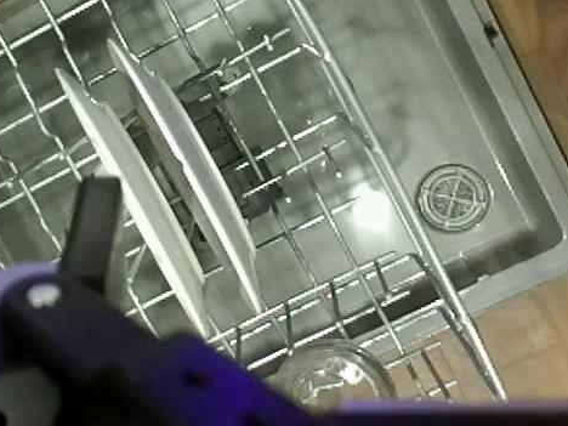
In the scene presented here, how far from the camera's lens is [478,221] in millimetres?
1082

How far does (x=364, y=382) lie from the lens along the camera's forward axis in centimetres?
56.5

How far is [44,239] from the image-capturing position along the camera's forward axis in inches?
27.73

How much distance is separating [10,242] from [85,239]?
600 mm

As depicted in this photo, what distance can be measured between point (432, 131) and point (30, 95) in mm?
534

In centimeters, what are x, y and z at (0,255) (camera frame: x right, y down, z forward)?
(-23.0, 3.4, 70.8)

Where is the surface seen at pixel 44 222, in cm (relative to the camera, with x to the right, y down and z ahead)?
(-18.8, 0.8, 68.4)

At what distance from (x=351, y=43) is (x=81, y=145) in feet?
1.55

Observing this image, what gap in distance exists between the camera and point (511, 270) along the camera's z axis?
3.505 ft

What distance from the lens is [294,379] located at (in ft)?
1.84

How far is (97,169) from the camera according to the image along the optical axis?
0.69m

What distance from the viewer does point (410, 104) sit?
1.06 m

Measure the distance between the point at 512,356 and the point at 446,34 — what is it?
49.9 centimetres

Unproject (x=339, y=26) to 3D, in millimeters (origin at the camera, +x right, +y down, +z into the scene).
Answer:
(64, -222, 1050)

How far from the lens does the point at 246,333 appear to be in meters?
0.69

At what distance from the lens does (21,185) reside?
683mm
